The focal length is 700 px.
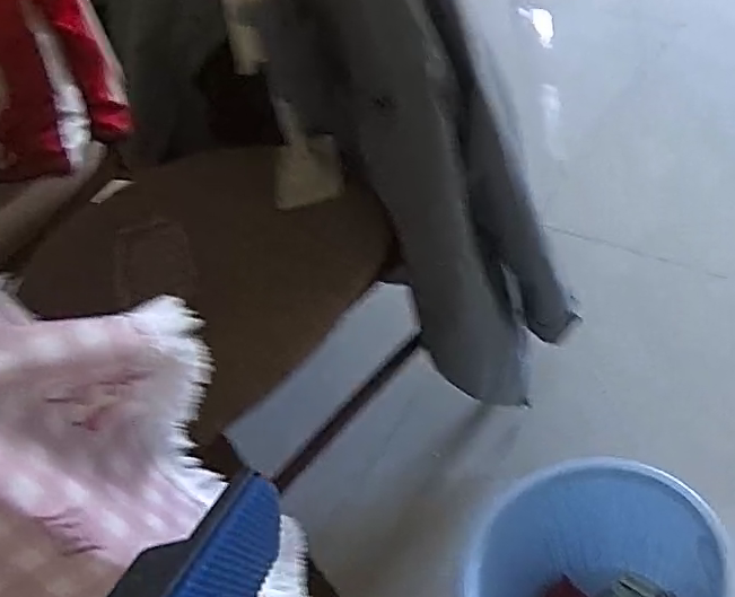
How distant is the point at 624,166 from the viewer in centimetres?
123.7

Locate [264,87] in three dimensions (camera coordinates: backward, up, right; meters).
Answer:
(-0.805, 0.249, -0.130)

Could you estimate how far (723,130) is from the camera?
123.0 cm

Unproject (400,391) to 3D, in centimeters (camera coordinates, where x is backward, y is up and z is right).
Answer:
(-105.1, -14.0, 4.8)

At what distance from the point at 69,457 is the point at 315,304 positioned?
1.218ft

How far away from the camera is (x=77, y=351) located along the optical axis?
275 mm

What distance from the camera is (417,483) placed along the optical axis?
940 millimetres

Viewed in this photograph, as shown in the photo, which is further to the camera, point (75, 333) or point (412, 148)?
point (412, 148)

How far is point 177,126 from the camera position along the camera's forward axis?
2.957 feet

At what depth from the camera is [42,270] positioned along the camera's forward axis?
78.2 centimetres

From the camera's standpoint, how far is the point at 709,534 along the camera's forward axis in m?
0.53

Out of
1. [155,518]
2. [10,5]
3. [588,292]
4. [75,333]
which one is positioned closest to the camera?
[75,333]

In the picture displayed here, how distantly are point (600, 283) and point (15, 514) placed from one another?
98.3cm

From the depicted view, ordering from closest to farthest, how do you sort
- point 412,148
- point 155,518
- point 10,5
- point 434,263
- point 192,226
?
point 155,518, point 412,148, point 434,263, point 192,226, point 10,5

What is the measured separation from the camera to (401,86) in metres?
0.54

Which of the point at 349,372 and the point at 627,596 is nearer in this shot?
the point at 627,596

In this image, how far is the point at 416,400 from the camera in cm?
103.2

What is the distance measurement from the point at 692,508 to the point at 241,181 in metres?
0.60

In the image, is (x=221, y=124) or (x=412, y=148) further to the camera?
(x=221, y=124)

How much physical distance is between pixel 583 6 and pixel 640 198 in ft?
2.67

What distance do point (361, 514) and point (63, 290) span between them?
1.612 feet

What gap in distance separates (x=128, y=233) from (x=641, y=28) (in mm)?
1372

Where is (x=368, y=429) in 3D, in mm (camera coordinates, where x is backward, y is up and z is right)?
(-1026, -193, -2)
